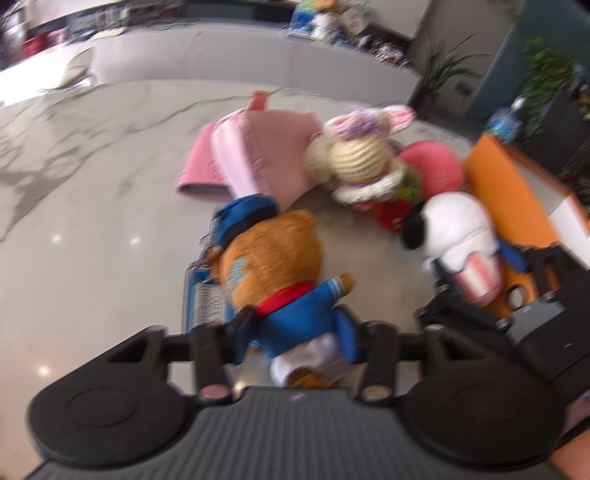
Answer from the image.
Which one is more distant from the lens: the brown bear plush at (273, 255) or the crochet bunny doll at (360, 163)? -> The more distant is the crochet bunny doll.
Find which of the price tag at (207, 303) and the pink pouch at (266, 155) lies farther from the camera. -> The pink pouch is deeper.
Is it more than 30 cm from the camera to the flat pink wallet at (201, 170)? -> no
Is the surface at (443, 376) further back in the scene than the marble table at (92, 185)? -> no
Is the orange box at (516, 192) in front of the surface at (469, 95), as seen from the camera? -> yes
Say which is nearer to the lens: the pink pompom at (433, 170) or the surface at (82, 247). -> I'd say the surface at (82, 247).
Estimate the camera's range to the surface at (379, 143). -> I'd say 19.8 cm.
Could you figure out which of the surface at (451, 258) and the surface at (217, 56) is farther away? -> Farther: the surface at (217, 56)
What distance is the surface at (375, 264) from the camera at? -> The depth is 23.8 cm.
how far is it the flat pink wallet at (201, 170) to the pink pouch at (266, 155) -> My estimate is 7.4 cm.
